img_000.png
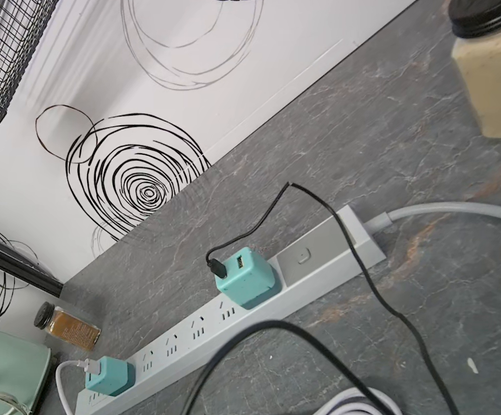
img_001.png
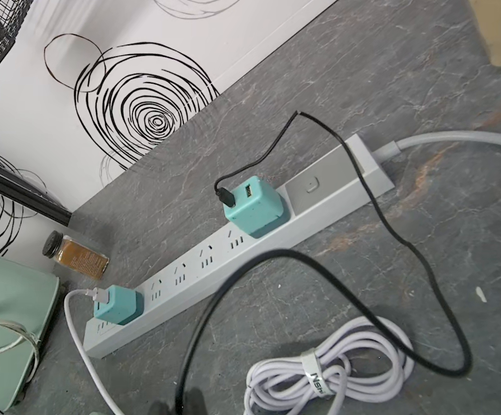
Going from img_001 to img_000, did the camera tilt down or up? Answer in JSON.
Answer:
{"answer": "up"}
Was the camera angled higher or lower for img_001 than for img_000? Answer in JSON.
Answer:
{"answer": "lower"}
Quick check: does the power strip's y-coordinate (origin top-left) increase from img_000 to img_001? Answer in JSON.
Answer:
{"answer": "no"}
